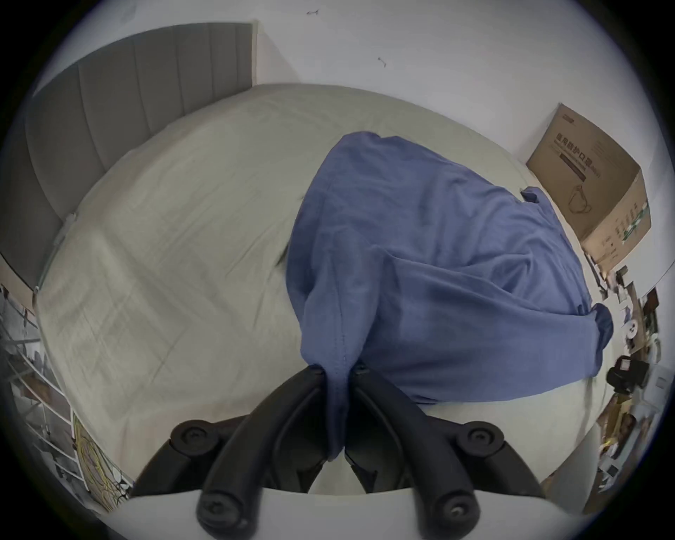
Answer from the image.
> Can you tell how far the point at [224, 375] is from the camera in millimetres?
About 97 mm from the camera.
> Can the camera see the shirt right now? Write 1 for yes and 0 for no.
1
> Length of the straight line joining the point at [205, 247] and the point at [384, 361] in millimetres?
That's roughly 160 mm.
